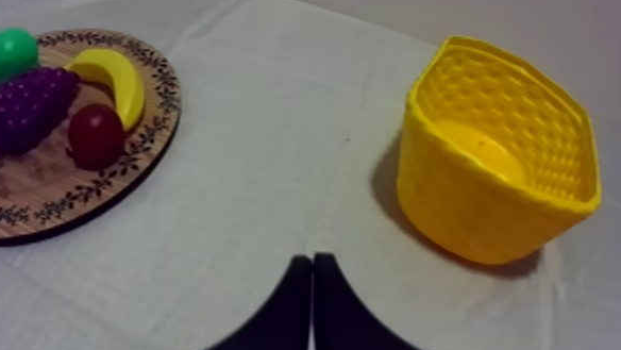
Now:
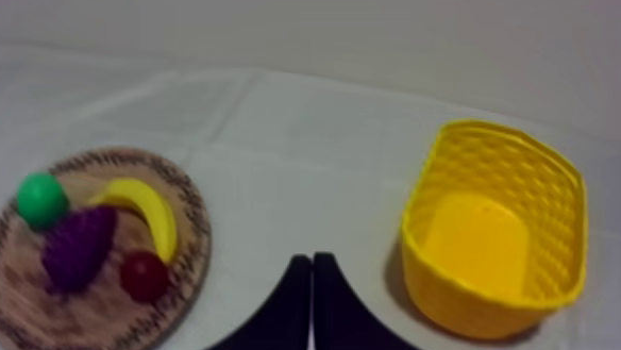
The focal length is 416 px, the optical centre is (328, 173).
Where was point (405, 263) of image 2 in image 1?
[404, 151]
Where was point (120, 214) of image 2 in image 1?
[84, 86]
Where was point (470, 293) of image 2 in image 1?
[485, 175]
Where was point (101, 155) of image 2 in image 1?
[76, 35]
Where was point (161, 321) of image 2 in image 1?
[104, 189]
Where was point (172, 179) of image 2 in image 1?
[149, 61]
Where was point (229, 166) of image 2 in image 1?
[211, 59]
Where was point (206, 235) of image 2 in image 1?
[176, 111]
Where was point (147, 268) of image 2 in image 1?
[102, 120]
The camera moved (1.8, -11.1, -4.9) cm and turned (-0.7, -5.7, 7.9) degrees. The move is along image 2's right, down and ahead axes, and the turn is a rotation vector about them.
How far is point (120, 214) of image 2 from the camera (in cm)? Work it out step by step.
Match in image 1: (84, 86)
Lens distortion: too large to triangulate
Depth ≈ 44.5 cm
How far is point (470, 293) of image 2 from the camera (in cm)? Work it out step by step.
Match in image 1: (485, 175)
Lens distortion: too large to triangulate
Depth ≈ 29.9 cm
